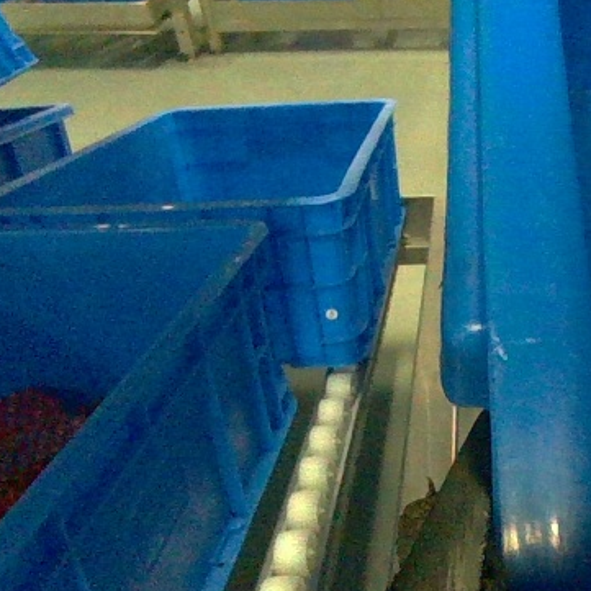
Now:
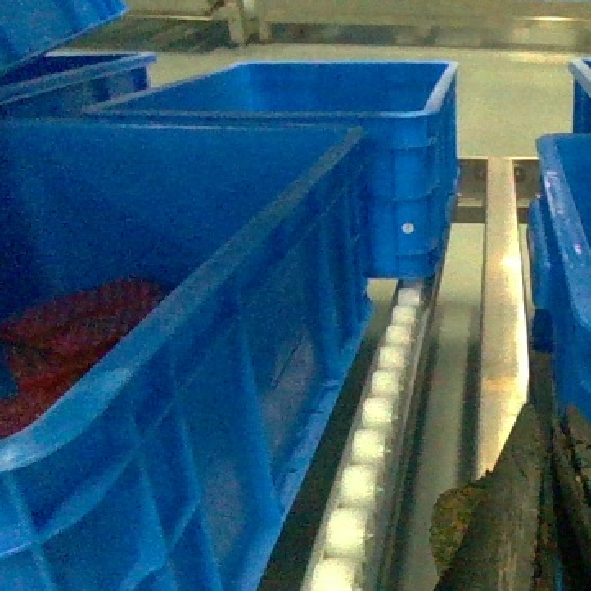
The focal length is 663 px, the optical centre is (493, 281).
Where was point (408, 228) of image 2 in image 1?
[332, 314]
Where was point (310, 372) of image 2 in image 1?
[206, 523]
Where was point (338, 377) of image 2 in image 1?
[245, 513]
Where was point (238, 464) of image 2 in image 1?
out of view
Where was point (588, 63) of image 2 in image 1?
hidden
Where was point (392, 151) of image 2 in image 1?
[306, 238]
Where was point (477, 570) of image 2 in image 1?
on the gripper
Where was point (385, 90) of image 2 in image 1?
[320, 134]
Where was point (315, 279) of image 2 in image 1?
[205, 422]
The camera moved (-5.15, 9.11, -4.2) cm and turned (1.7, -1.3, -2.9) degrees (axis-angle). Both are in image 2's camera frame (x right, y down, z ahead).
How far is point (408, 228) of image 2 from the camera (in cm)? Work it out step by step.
Same point in image 1: (332, 314)
Lens distortion: small
Corrected for the turn = (332, 314) rotated by (-1.7, 1.3, 2.9) degrees = (346, 326)
Parallax in y = 326 - 228 = 98 px
Pixels from centre = 326 - 281 = 45 px
Depth = (focal length * move down - pixels from centre * move ahead) / parallax = (663 * 9.11 - 45 * (-4.2)) / 98 = (6039.93 - (-189)) / 98 = 6228.93 / 98 = 63.6 cm
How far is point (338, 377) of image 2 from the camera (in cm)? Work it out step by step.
Same point in image 1: (245, 513)
Lens distortion: small
Corrected for the turn = (245, 513) rotated by (-1.7, 1.3, 2.9) degrees = (248, 521)
Parallax in y = 521 - 377 = 144 px
Pixels from centre = 521 - 281 = 240 px
Depth = (focal length * move down - pixels from centre * move ahead) / parallax = (663 * 9.11 - 240 * (-4.2)) / 144 = (6039.93 - (-1008)) / 144 = 7047.93 / 144 = 48.9 cm
